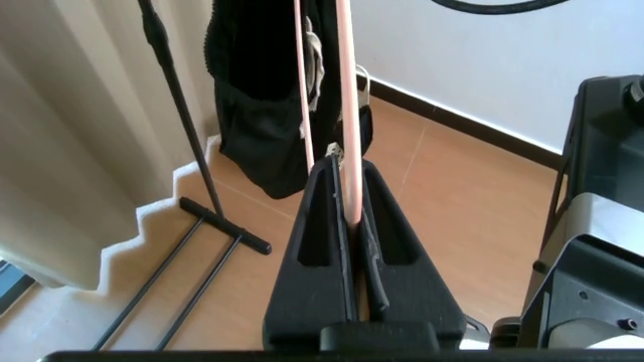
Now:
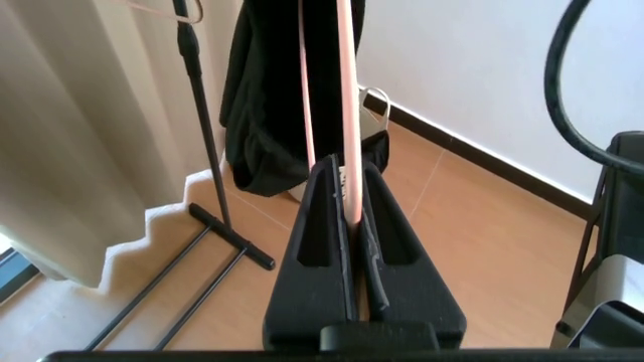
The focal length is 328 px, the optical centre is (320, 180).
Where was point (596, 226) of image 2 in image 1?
[566, 172]
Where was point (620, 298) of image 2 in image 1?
[588, 231]
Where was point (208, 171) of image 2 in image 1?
[194, 163]
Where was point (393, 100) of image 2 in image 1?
[373, 74]
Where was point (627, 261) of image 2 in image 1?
[594, 198]
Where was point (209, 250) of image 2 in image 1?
[205, 242]
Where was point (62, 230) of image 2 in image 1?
[53, 236]
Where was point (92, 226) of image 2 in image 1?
[83, 229]
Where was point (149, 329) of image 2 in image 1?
[154, 323]
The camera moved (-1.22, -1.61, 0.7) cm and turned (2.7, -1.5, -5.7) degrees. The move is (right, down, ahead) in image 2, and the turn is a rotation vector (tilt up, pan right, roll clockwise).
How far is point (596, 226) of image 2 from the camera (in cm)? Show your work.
Same point in image 1: (566, 172)
Lens distortion: small
Without the rotation = (566, 172) rotated by (-2.7, 1.5, 5.7) degrees = (579, 213)
Shift in x = 579 - 596 = -17 px
Pixels from centre = 579 - 320 = 259 px
Depth = (focal length * move right - pixels from centre * move ahead) / shift = (328 * (-1.22) - 259 * 0.7) / (-17) = (-400.16 - 181.3) / (-17) = -581.46 / (-17) = 34.2 cm
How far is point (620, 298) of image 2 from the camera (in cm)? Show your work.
Same point in image 1: (588, 231)
Lens distortion: small
Without the rotation = (588, 231) rotated by (-2.7, 1.5, 5.7) degrees = (598, 276)
Shift in x = 598 - 620 = -22 px
Pixels from centre = 598 - 320 = 278 px
Depth = (focal length * move right - pixels from centre * move ahead) / shift = (328 * (-1.22) - 278 * 0.7) / (-22) = (-400.16 - 194.6) / (-22) = -594.76 / (-22) = 27.0 cm
